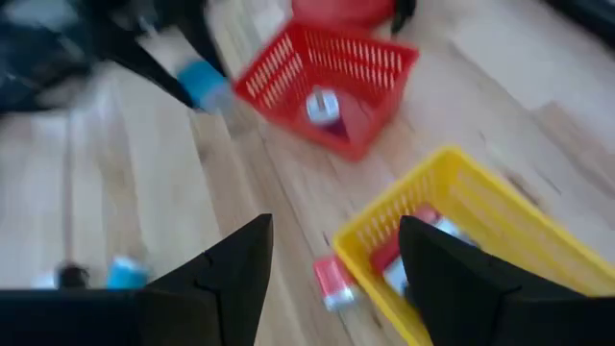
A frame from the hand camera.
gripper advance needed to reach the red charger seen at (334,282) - 0.094 m.
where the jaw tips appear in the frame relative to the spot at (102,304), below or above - Above.
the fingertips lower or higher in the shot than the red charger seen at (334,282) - Higher.
